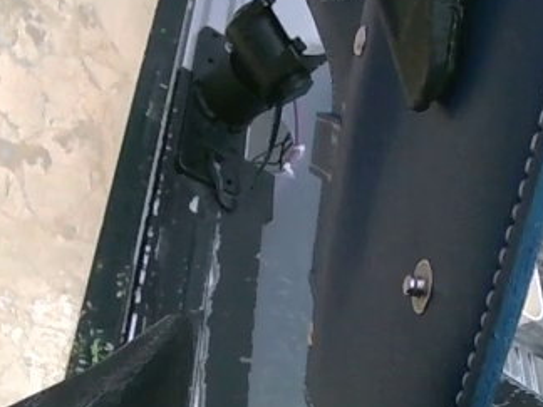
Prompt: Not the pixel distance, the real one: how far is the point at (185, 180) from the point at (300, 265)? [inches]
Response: 5.7 inches

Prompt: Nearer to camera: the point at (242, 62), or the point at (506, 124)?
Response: The point at (506, 124)

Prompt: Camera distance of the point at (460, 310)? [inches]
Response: 3.7 inches

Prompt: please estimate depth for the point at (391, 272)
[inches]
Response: 5.0 inches

